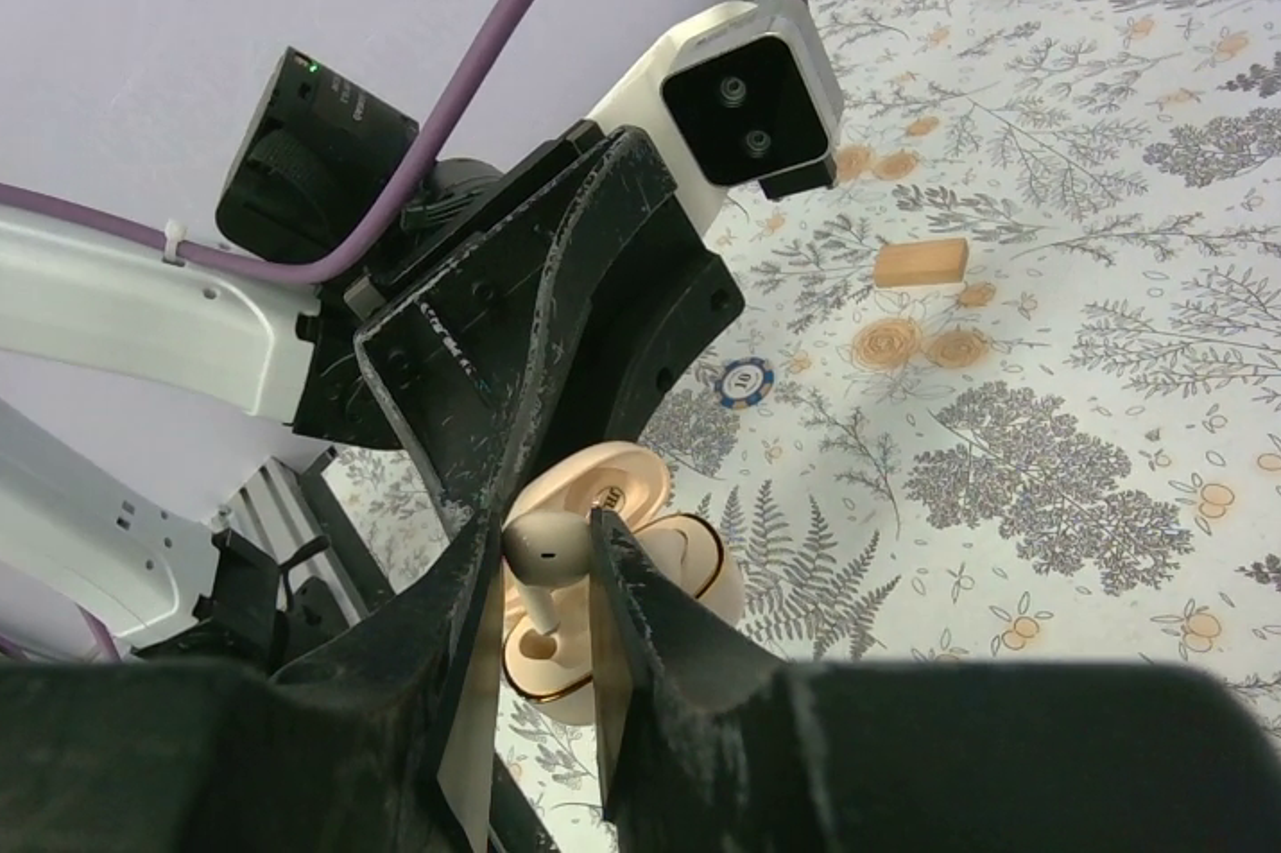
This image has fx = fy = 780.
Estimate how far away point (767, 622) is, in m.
0.406
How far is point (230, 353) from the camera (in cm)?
30.8
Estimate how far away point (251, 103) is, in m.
0.655
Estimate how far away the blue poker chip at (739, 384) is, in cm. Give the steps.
Actual size ≈ 3.8 cm
Edges: (717, 393), (772, 372)
Apparent size = √((772 - 717)² + (393 - 372)²) = 59 px
Depth = focal length × actual size / apparent size = 780 × 3.8 / 59 = 50.2 cm
